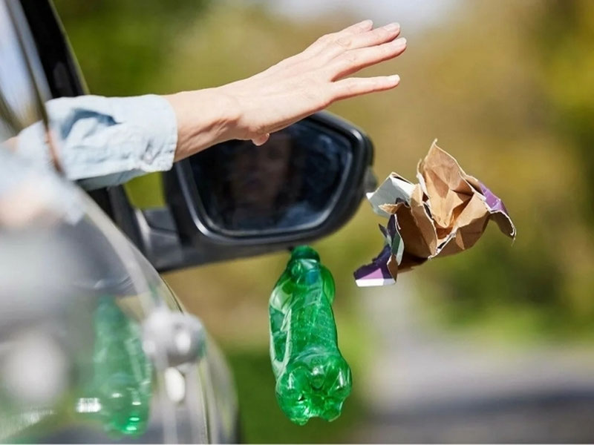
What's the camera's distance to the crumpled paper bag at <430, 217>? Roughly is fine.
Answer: ~132 cm
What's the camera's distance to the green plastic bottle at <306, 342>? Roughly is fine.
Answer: ~133 cm
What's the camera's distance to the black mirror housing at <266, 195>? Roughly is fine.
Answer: ~195 cm
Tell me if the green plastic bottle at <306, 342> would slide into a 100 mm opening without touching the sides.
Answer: Yep
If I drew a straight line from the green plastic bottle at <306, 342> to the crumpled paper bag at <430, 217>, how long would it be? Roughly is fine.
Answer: ~15 cm
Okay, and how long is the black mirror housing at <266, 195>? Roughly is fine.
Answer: ~26 cm
